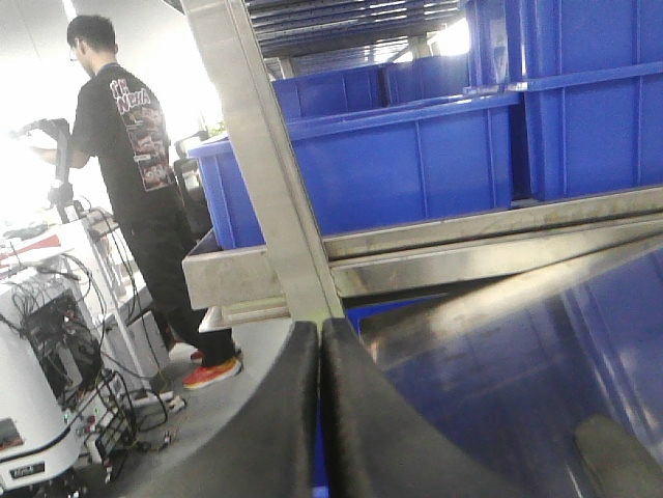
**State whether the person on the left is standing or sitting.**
The person is standing.

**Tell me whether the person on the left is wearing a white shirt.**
No, the person's shirt is black with a printed design.

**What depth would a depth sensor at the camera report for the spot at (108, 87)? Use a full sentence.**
The camera sees the spot at (108, 87) at a depth of 73.2 inches.

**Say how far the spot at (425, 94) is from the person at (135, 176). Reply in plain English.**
Straight-line distance, the spot at (425, 94) to the person at (135, 176): 49.6 inches.

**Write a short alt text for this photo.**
A tilted view of blue plastic bins on metal shelving, with a person in dark clothes beside white equipment trailing cables.

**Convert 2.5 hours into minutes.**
2.5 hours is 150 minutes.

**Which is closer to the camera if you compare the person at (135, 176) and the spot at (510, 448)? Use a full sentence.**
Of the spot at (510, 448) and the person at (135, 176), the one nearer the lens is the spot at (510, 448).

